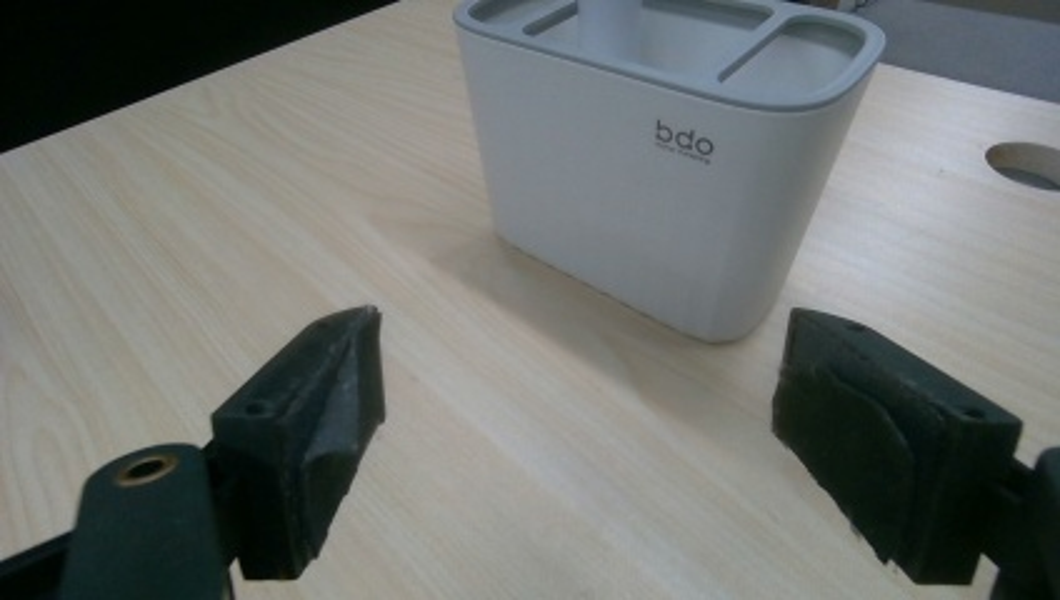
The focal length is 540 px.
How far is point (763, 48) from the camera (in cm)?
19.5
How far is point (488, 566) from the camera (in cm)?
18.2
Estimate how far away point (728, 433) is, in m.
0.209
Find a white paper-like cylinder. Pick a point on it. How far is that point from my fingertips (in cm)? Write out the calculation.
Where the fingertips would meet: at (571, 341), depth ≈ 11.2 cm
White paper-like cylinder: at (616, 28), depth ≈ 20.7 cm
Forward = object depth - fingertip depth = 20.7 - 11.2 = 9.5 cm
Right of the fingertips ≈ 2.5 cm
Down from the fingertips ≈ -11.3 cm
Total distance = √(forward² + right² + down²) = √(9.5² + 2.5² + (-11.3)²) = 15.0 cm
